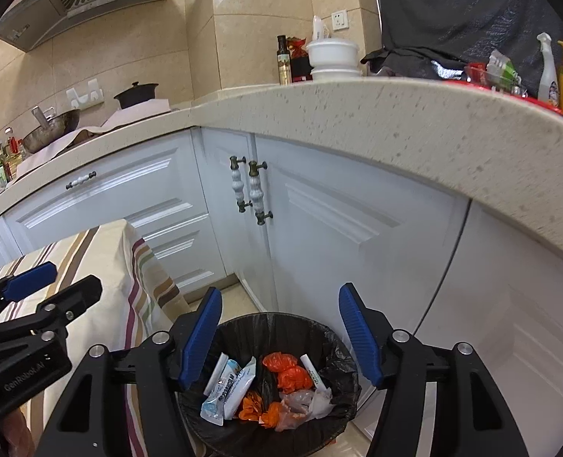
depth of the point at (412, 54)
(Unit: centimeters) 47.8 centimeters from the camera.
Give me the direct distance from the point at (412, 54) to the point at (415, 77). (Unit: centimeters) It comes to 8.4 centimeters.
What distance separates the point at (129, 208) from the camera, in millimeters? Estimated at 652 millimeters.
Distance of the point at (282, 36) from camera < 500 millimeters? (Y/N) N
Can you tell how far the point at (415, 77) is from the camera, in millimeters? The point at (415, 77) sits about 502 millimeters away.
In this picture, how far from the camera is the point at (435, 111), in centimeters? Its depth is about 9.7 centimeters.
